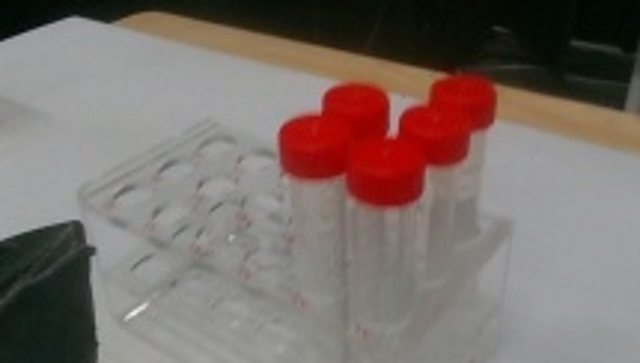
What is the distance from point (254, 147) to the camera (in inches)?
11.49

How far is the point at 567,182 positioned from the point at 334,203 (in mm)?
244

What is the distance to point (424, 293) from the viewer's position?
206 millimetres

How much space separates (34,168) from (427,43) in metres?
1.569

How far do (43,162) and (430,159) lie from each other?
33.3 centimetres

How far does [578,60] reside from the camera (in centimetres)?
211.4

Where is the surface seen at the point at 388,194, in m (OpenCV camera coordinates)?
(0.018, 0.004, 0.165)

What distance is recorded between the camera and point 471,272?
0.213 meters

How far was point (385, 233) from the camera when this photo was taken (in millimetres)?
204

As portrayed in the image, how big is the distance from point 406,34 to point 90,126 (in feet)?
4.420

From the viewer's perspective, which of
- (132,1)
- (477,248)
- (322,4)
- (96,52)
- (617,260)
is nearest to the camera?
(477,248)

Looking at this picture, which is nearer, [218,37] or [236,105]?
[236,105]

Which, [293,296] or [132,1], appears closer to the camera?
[293,296]

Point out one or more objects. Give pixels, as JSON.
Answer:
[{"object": "clear plastic rack", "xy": [203, 224]}]

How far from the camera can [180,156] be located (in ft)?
0.942

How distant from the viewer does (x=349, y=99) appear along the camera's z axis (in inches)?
7.70

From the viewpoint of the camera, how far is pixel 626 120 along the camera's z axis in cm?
48.4

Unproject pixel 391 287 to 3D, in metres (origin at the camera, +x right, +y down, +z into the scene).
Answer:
(0.023, 0.034, 0.208)
